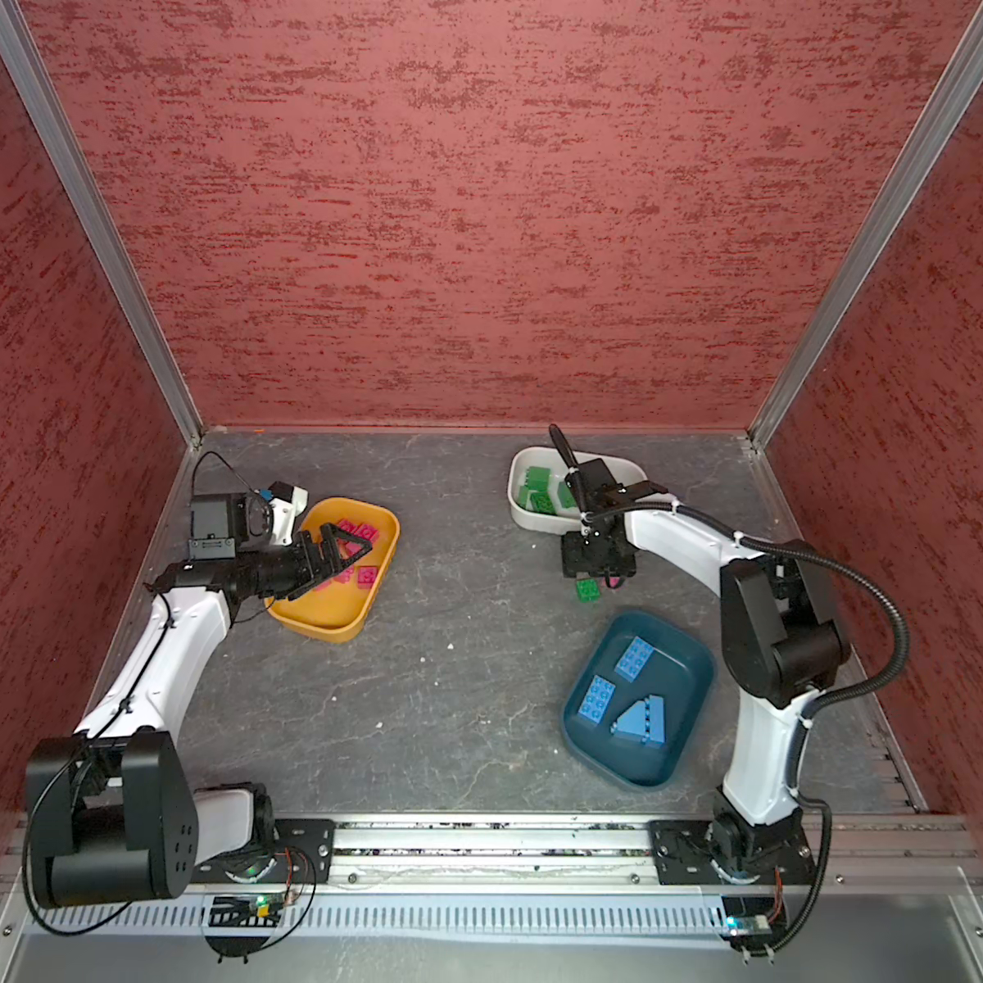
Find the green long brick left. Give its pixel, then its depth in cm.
(533, 499), 111.8 cm
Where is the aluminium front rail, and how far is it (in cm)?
(906, 852), 76.8 cm
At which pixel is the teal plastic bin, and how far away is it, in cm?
(681, 668), 91.5 cm
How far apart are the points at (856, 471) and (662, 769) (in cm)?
60.4
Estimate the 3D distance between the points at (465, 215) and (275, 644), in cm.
73.8
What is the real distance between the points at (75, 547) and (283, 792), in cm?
47.2
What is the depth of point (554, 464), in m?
1.172
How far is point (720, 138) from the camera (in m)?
0.844
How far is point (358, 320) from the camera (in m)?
1.073
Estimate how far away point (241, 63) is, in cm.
77.2
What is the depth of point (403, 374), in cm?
117.1
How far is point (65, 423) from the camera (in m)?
0.865
